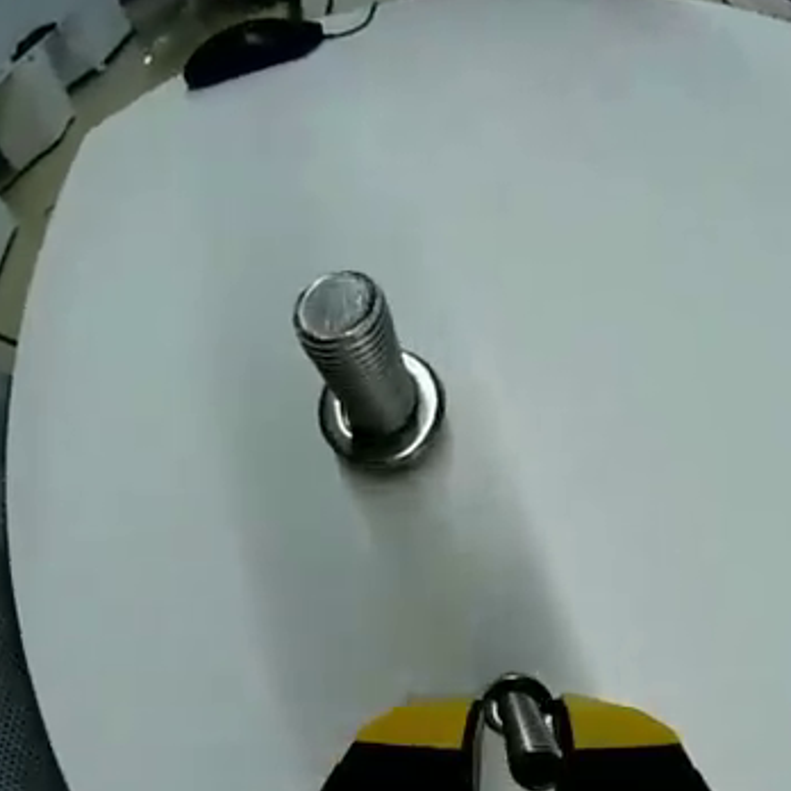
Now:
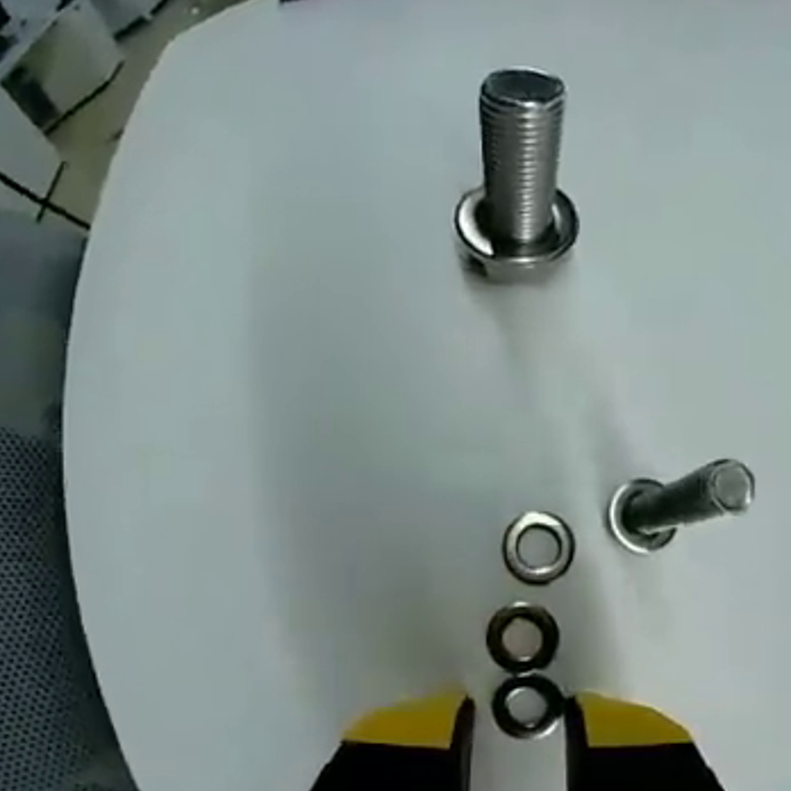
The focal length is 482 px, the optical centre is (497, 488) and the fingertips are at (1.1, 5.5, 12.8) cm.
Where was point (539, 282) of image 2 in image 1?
[411, 465]
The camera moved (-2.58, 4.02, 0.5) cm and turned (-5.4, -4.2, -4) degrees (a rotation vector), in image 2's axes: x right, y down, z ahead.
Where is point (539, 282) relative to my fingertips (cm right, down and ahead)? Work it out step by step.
In image 1: (411, 465)
Lens distortion: too large to triangulate
Depth by eye: about 13.9 cm
Right of the camera: about 1.3 cm
Down from the camera: about -6.4 cm
Offset = (right, down, depth) - fingertips = (1.3, -6.4, 13.9) - (1.1, 5.5, 12.8) = (0.2, -11.9, 1.1) cm
Between the fingers? no
